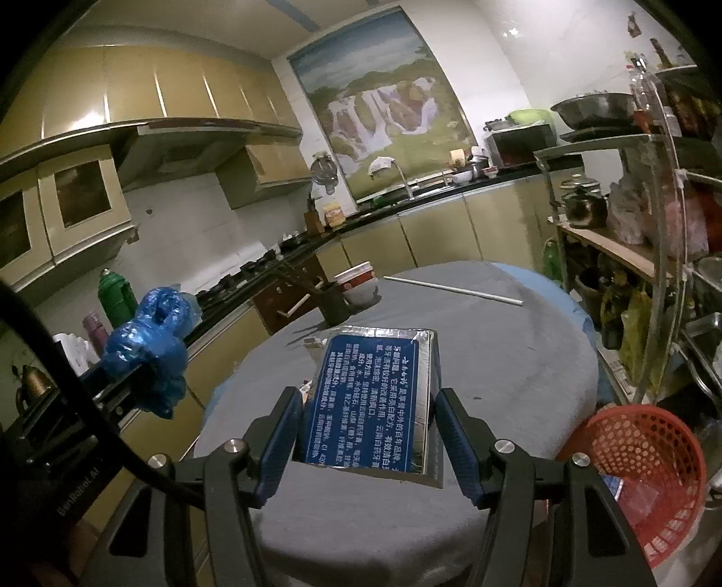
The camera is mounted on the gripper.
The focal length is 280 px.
Prompt: What is the distance between the camera and the flat blue box at (375, 398)? Answer in a sentence.
Response: The z-distance from the camera to the flat blue box at (375, 398) is 108 mm.

Prompt: Say which is more distant from the camera: the grey cloth-covered desk at (519, 361) or point (429, 478). Answer in a sentence.
Response: Comparing the grey cloth-covered desk at (519, 361) with point (429, 478), the object at greater depth is the grey cloth-covered desk at (519, 361).

Prompt: Depth to point (167, 216), please. Tell me briefly.
Response: The scene depth at point (167, 216) is 1200 mm.

Prompt: Estimate depth: point (525, 245). Tell me briefly.
Response: Point (525, 245) sits 1477 mm from the camera.

Prompt: does point (374, 420) exceed 200 mm in distance from the camera
(yes/no)
Response: no

Prompt: Order point (249, 448) and point (369, 251) by distance to the camera: which is closest? Answer in a sentence.
Response: Of the two, point (249, 448) and point (369, 251), the one nearest the camera is point (249, 448).

Prompt: Please report the distance between the lens and point (370, 223). Tell me briefly.
Response: The range from the camera to point (370, 223) is 1714 mm.

Prompt: If I drew a straight line from the grey cloth-covered desk at (519, 361) to point (525, 245), how long would it be? Answer in a sentence.
Response: The distance of the grey cloth-covered desk at (519, 361) from point (525, 245) is about 1448 mm.

